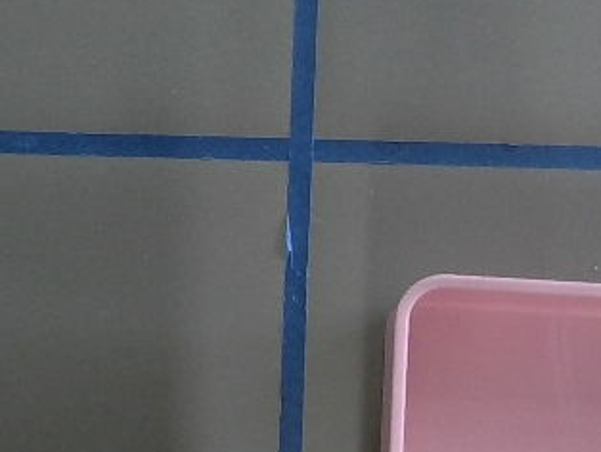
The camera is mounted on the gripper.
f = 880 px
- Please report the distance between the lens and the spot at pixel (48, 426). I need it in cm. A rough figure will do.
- 38 cm
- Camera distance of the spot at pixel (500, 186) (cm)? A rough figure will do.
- 39 cm
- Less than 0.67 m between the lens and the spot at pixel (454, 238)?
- Yes
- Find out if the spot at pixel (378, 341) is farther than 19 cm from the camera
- Yes
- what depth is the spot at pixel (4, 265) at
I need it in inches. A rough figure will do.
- 15 in
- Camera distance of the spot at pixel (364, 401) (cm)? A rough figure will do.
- 38 cm
